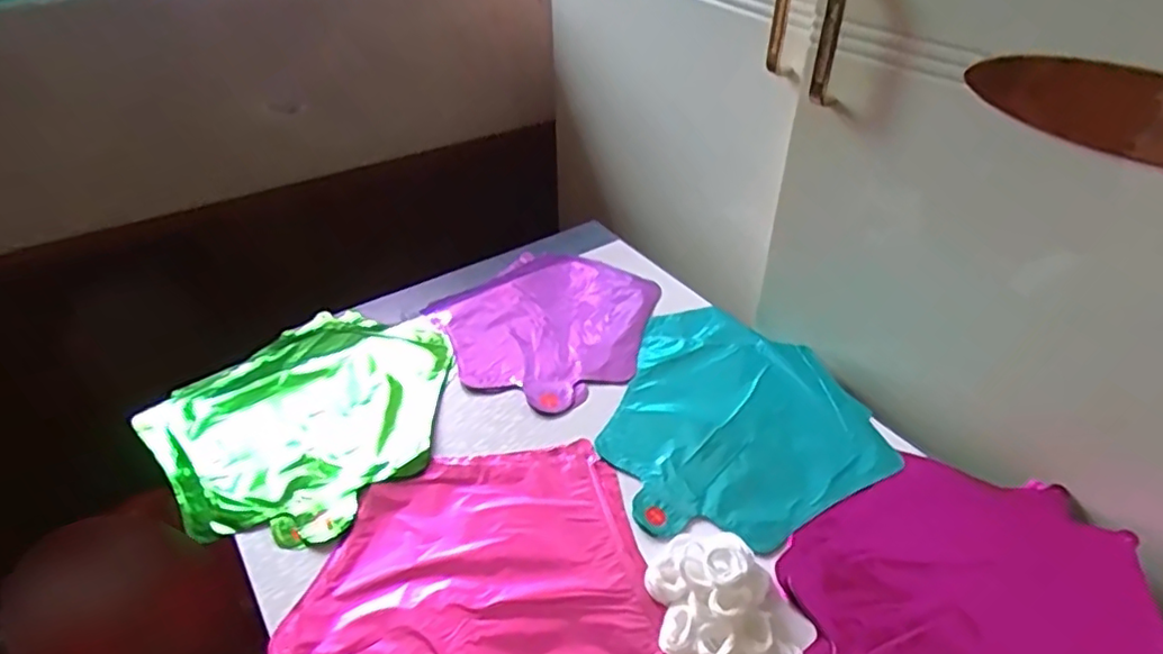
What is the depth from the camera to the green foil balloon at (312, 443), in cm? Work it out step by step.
Edge pixels: (177, 505), (454, 355)
Real span parallel to the image plane ~ 27.3 cm
Span in pixels = sqrt((454 - 177)**2 + (505 - 355)**2) = 315 px
Focal length ~ 670 px
Depth = focal length * real span / span in pixels = 670 * 27.3 / 315 = 58.1 cm
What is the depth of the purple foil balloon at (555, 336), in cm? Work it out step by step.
Edge pixels: (422, 312), (652, 311)
Real span parallel to the image plane ~ 23.4 cm
Span in pixels = sqrt((652 - 422)**2 + (312 - 311)**2) = 230 px
Depth = focal length * real span / span in pixels = 670 * 23.4 / 230 = 68.2 cm
